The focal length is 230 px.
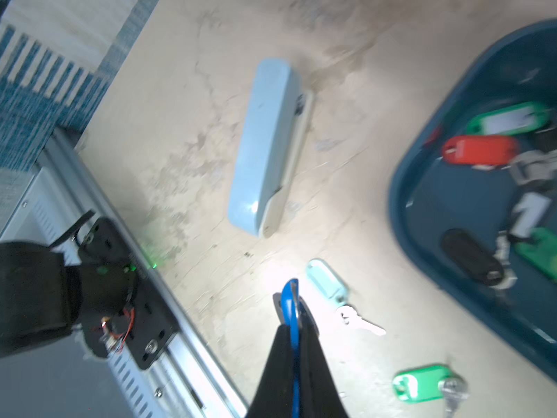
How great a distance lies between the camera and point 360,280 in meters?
0.215

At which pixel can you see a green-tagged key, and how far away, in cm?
[419, 383], 18.6 cm

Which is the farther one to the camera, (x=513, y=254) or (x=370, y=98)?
(x=370, y=98)

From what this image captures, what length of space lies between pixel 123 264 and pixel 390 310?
0.316 metres

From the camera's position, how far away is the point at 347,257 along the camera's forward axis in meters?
0.222

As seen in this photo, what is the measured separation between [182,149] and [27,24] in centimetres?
29.4

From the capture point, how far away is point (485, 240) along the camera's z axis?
177 millimetres

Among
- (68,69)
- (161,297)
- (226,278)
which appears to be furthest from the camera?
(68,69)

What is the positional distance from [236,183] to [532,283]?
24.8cm

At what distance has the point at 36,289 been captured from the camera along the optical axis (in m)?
0.215

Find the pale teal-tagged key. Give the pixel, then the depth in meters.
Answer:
[327,281], 0.228 meters

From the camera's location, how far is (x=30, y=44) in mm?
378

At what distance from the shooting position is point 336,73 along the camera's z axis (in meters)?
0.247

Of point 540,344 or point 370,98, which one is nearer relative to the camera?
point 540,344

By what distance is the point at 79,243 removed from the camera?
1.204ft

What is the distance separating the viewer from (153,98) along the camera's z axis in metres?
0.361

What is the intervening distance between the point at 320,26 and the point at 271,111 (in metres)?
0.140

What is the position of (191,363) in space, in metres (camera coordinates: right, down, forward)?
(-0.100, 0.167, 0.281)

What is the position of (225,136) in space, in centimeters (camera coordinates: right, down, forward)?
(-6.5, -8.4, 29.9)

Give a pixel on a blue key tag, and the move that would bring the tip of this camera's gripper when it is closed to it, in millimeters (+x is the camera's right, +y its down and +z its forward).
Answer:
(289,294), offset (-3, -18, 0)
